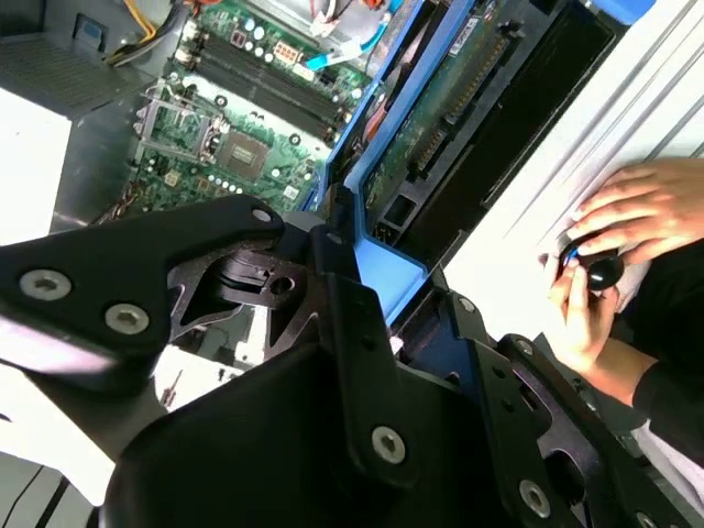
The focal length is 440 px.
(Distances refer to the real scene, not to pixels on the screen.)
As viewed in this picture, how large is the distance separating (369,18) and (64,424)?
0.394 metres

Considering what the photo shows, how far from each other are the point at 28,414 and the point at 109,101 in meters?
0.312

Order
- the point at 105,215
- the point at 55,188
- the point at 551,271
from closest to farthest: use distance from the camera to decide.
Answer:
the point at 55,188 → the point at 105,215 → the point at 551,271

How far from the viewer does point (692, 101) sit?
0.420 m

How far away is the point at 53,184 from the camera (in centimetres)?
28.7

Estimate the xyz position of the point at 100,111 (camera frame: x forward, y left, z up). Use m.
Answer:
(0.302, 0.175, 0.105)

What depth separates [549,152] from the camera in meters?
0.447

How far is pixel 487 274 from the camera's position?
0.521 m

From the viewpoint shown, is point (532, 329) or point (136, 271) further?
point (532, 329)

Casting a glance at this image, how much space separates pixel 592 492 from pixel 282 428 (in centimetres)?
6.7

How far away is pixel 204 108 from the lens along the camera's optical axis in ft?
1.301

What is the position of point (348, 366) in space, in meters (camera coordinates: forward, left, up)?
(0.075, 0.000, -0.018)

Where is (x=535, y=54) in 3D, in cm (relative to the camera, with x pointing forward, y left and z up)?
(11.2, -4.8, 5.4)

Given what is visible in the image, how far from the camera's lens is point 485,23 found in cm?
11.9

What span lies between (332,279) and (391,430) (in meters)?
0.038

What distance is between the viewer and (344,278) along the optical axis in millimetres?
98

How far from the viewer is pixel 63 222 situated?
324 millimetres

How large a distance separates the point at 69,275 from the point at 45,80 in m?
0.303

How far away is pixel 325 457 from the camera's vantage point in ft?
0.217

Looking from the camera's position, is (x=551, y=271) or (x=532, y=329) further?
(x=532, y=329)

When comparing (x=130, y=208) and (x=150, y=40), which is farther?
(x=130, y=208)

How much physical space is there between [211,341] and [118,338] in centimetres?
32.4

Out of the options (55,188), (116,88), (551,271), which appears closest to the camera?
(55,188)
